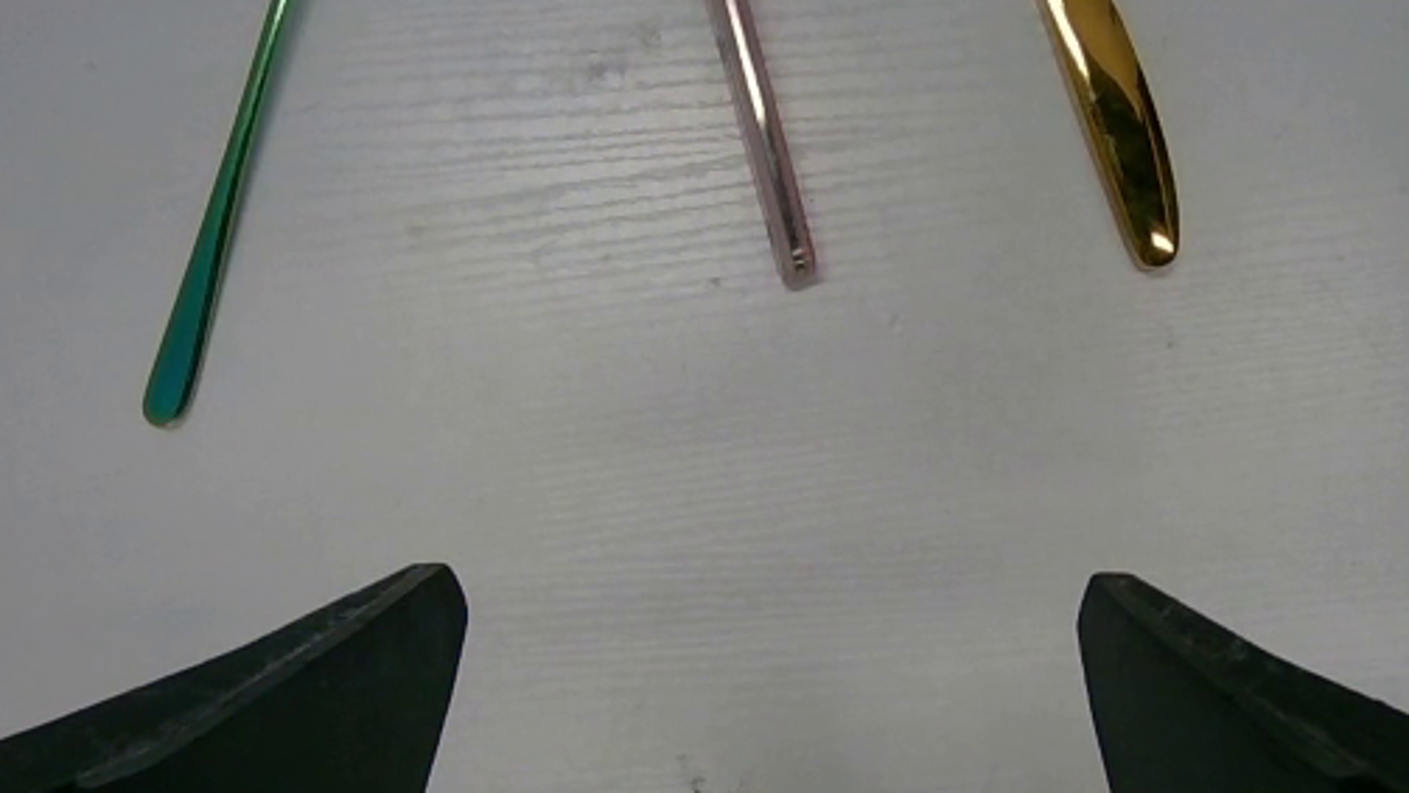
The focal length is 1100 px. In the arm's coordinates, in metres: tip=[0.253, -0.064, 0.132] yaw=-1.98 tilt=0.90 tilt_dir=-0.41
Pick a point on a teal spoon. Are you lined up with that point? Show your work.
Teal spoon: at (247, 116)
Going straight down, the gripper lands at: (785, 547)
Error right in the image ≈ -0.135 m
Error up in the image ≈ 0.106 m
Image right, in the arm's axes = (cos(yaw), sin(yaw)) = (cos(-1.98), sin(-1.98)) = (-0.398, -0.917)
Image up, in the arm's axes = (-sin(yaw), cos(yaw)) = (0.917, -0.398)
Move = error right × image right + error up × image up = -0.135 × (-0.398, -0.917) + 0.106 × (0.917, -0.398) = (0.151, 0.082) m
Target = tip + move = (0.253, -0.064) + (0.151, 0.082) = (0.404, 0.018) m
Distance to move = √(0.151² + 0.082²) = 0.172 m
Lined up (within 0.02 m)? 0.172 ≥ 0.02, so no
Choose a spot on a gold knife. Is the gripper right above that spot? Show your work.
Gold knife: at (1079, 32)
Going straight down, the gripper lands at: (785, 547)
Error right in the image ≈ 0.070 m
Error up in the image ≈ 0.125 m
Image right, in the arm's axes = (cos(yaw), sin(yaw)) = (cos(-1.98), sin(-1.98)) = (-0.398, -0.917)
Image up, in the arm's axes = (-sin(yaw), cos(yaw)) = (0.917, -0.398)
Move = error right × image right + error up × image up = 0.070 × (-0.398, -0.917) + 0.125 × (0.917, -0.398) = (0.087, -0.114) m
Target = tip + move = (0.253, -0.064) + (0.087, -0.114) = (0.340, -0.178) m
Distance to move = √(0.087² + (-0.114)²) = 0.143 m
Lined up (within 0.02 m)? 0.143 ≥ 0.02, so no
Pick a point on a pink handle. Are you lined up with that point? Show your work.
Pink handle: at (738, 46)
Going straight down, the gripper lands at: (785, 547)
Error right in the image ≈ -0.013 m
Error up in the image ≈ 0.122 m
Image right, in the arm's axes = (cos(yaw), sin(yaw)) = (cos(-1.98), sin(-1.98)) = (-0.398, -0.917)
Image up, in the arm's axes = (-sin(yaw), cos(yaw)) = (0.917, -0.398)
Move = error right × image right + error up × image up = -0.013 × (-0.398, -0.917) + 0.122 × (0.917, -0.398) = (0.117, -0.037) m
Target = tip + move = (0.253, -0.064) + (0.117, -0.037) = (0.370, -0.101) m
Distance to move = √(0.117² + (-0.037)²) = 0.123 m
Lined up (within 0.02 m)? 0.123 ≥ 0.02, so no
